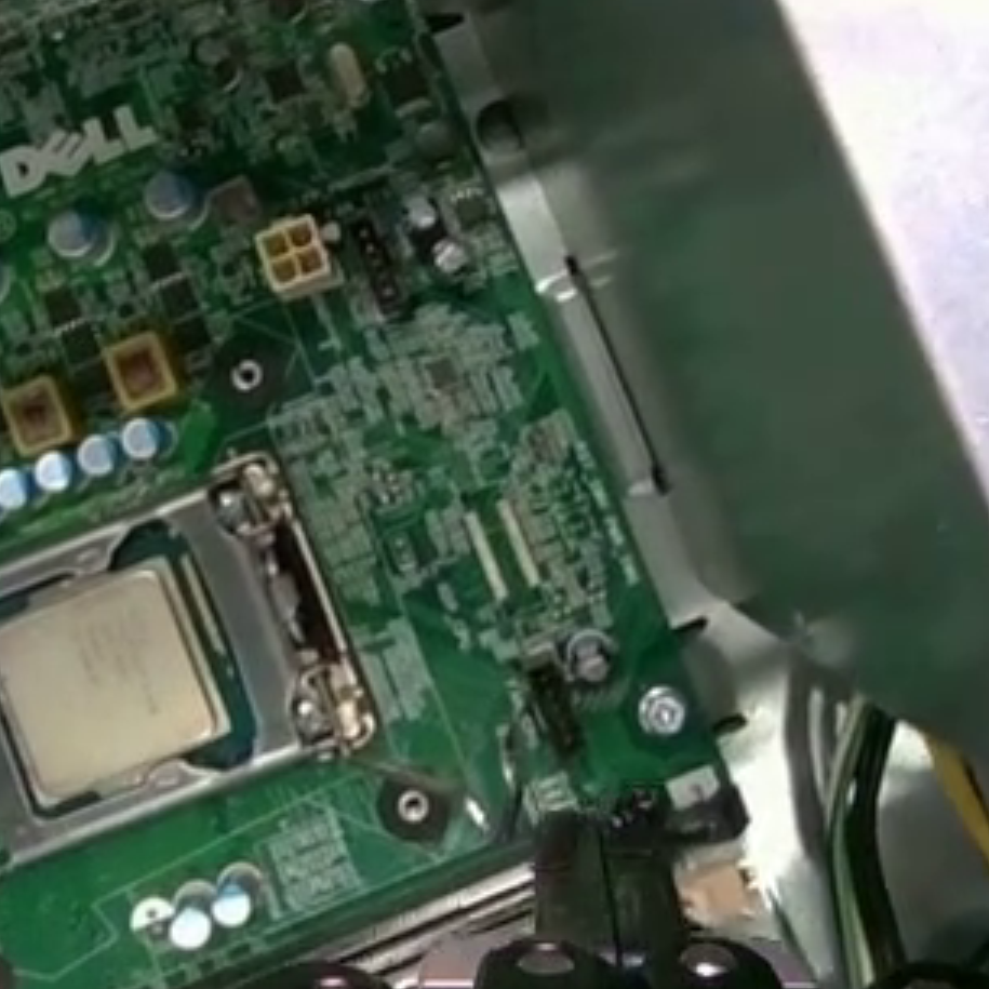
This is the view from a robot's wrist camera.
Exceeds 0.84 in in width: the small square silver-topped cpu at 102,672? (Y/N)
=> Y
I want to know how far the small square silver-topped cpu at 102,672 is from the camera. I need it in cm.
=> 20.2
